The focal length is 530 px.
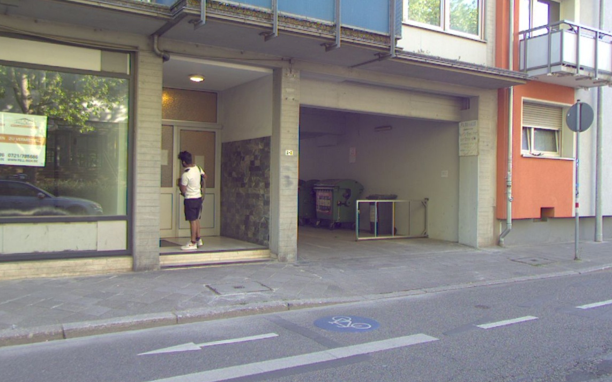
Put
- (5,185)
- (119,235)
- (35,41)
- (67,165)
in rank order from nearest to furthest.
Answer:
(35,41)
(119,235)
(67,165)
(5,185)

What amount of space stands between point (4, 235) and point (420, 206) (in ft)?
32.4

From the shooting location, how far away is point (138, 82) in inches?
314

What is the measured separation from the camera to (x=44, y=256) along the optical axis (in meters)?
7.42

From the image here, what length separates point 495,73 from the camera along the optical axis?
11197 mm

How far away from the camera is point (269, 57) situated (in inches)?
365

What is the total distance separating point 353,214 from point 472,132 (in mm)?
4603

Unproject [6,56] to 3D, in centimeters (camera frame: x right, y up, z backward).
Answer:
(-414, 179, -705)

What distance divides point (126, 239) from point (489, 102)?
8.73m

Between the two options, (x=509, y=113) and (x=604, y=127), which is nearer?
(x=509, y=113)

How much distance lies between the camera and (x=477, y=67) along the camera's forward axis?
1077cm

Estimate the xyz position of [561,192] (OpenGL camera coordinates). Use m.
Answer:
(6.51, -0.03, -13.87)

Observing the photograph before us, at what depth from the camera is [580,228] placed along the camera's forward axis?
14708mm

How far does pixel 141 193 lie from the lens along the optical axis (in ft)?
26.5

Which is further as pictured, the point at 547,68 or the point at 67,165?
the point at 67,165

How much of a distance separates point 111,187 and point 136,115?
143 cm

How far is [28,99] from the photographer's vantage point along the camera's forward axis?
1071 centimetres

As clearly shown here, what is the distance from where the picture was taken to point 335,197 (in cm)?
1530

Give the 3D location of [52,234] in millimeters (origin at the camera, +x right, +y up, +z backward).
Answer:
(-3678, -605, -7487)

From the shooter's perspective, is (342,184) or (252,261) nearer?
(252,261)

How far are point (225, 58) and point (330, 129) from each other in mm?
7844

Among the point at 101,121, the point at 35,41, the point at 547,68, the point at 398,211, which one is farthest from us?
the point at 398,211

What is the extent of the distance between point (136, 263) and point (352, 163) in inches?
369
